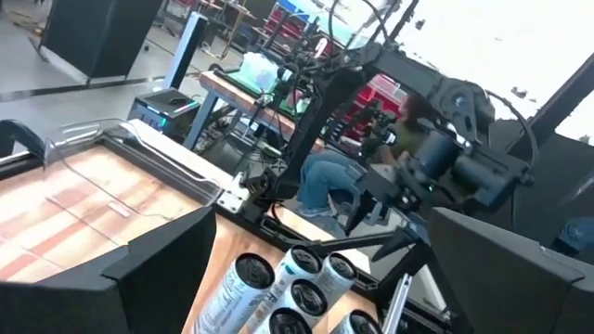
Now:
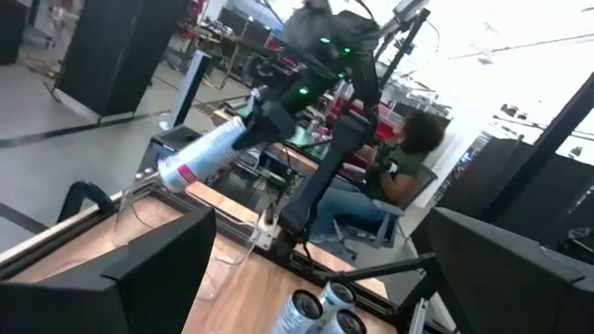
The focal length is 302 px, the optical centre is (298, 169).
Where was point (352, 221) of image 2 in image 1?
[347, 196]
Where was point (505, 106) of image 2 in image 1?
[515, 88]
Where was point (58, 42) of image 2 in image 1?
out of view
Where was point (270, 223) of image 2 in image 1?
[243, 185]
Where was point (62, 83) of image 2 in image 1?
[48, 41]
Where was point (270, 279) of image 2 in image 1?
[234, 245]
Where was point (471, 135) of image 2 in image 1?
hidden
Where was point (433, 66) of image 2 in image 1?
[444, 41]
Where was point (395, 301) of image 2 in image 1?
[377, 275]
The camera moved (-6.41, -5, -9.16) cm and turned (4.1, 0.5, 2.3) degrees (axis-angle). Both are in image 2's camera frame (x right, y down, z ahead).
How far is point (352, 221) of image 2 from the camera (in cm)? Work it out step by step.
Match in image 1: (347, 196)
Lens distortion: small
Without the rotation = (347, 196) rotated by (-4.1, -0.5, -2.3) degrees = (346, 216)
Disparity in x = 346 - 352 = -6 px, too small to triangulate
Depth by eye ≈ 206.4 cm
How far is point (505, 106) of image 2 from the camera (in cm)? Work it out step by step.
Match in image 1: (515, 88)
Lens distortion: small
Without the rotation = (515, 88) rotated by (-4.1, -0.5, -2.3) degrees = (504, 103)
Disparity in y = 103 - 106 = -3 px, too small to triangulate
Depth by eye ≈ 393.8 cm
